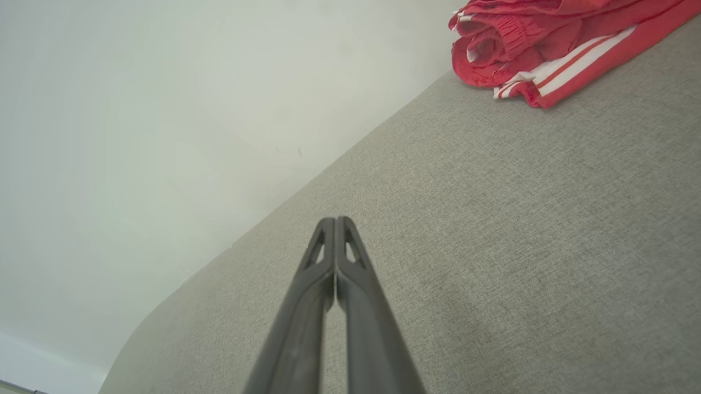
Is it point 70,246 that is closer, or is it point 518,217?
point 518,217

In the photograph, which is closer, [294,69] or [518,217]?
[518,217]

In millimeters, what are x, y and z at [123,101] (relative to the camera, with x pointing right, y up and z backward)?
(-448, 188, -558)

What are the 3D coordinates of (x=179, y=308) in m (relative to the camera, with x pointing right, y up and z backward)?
(-0.280, -0.182, -0.448)

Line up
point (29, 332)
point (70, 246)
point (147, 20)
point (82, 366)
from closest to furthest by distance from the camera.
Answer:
point (147, 20)
point (70, 246)
point (29, 332)
point (82, 366)

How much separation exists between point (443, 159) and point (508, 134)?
5.6 centimetres

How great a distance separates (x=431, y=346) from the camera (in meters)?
0.165

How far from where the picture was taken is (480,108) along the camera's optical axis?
293mm

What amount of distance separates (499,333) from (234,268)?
14.19 inches

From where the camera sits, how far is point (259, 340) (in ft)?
0.849

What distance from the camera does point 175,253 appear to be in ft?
2.410

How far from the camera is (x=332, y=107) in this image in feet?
1.973

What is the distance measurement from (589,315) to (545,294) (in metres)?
0.021

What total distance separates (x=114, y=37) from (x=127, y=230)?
43.4 centimetres

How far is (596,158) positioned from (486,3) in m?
0.188

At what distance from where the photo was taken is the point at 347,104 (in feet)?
1.976

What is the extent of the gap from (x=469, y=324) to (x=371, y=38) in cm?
53.6

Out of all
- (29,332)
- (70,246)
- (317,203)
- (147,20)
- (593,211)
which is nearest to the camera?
(593,211)

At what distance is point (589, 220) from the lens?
159mm

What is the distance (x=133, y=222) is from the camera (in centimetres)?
68.0

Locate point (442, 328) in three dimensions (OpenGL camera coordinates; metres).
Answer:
(0.055, -0.080, -0.168)

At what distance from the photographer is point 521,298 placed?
0.503 ft

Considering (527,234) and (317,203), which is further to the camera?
(317,203)
